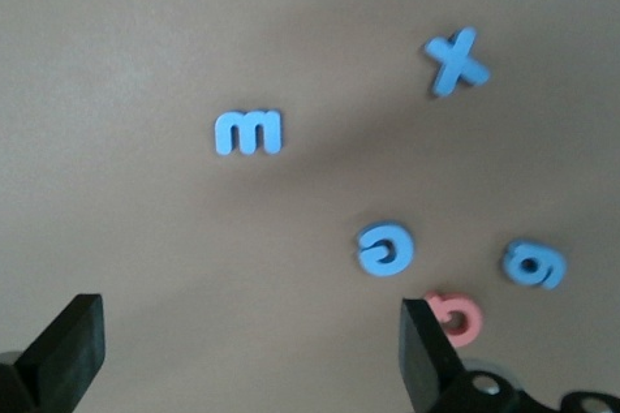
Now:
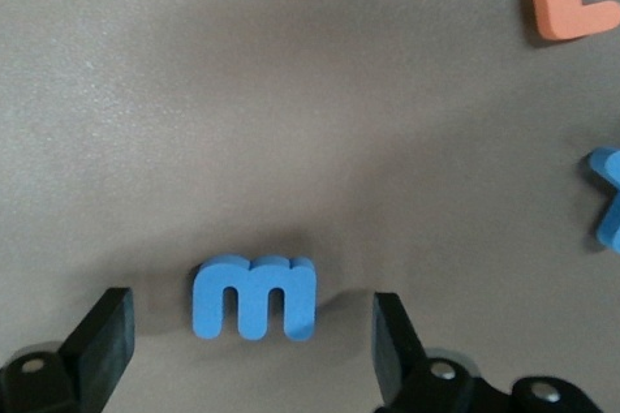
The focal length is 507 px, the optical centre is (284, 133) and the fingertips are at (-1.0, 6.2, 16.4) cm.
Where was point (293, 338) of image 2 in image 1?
[270, 153]
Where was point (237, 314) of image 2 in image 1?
[239, 141]
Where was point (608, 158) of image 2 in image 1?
[430, 43]
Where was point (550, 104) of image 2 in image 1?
[399, 17]
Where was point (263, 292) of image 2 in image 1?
[252, 128]
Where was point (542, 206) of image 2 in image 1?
[402, 75]
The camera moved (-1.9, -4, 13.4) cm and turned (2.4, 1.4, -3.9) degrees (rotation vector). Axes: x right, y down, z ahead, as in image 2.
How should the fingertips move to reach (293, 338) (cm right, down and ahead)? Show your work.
Match in image 1: (270, 153)
Lens distortion: small
Corrected for the turn = (270, 153) rotated by (-2.4, -1.4, 3.9) degrees = (255, 173)
Parallax in y = 173 - 338 = -165 px
Pixels from centre = 173 - 133 = 40 px
Depth = (focal length · move down - pixels from centre · move ahead) / parallax = (507 · (-4) - 40 · 13.4) / (-165) = (-2028 - 536) / (-165) = -2564 / (-165) = 15.5 cm
Right of the camera = (x - centre x) · depth / focal length = (293 - 284) · 15.5 / 507 = 0.3 cm
Down from the camera = (y - centre y) · depth / focal length = (338 - 133) · 15.5 / 507 = 6.3 cm
Offset = (right, down, depth) - fingertips = (0.3, 6.3, 15.5) - (-1.0, 6.2, 16.4) = (1.3, 0.1, -0.9) cm
Between the fingers? yes
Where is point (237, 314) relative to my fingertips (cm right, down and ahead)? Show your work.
Match in image 1: (239, 141)
Lens distortion: small
Corrected for the turn = (239, 141) rotated by (-2.4, -1.4, 3.9) degrees = (225, 159)
Parallax in y = 159 - 314 = -155 px
Pixels from centre = 159 - 133 = 26 px
Depth = (focal length · move down - pixels from centre · move ahead) / parallax = (507 · (-4) - 26 · 13.4) / (-155) = (-2028 - 348.4) / (-155) = -2376.4 / (-155) = 15.3 cm
Right of the camera = (x - centre x) · depth / focal length = (237 - 284) · 15.3 / 507 = -1.4 cm
Down from the camera = (y - centre y) · depth / focal length = (314 - 133) · 15.3 / 507 = 5.5 cm
Offset = (right, down, depth) - fingertips = (-1.4, 5.5, 15.3) - (-1.0, 6.2, 16.4) = (-0.4, -0.7, -1.1) cm
Between the fingers? yes
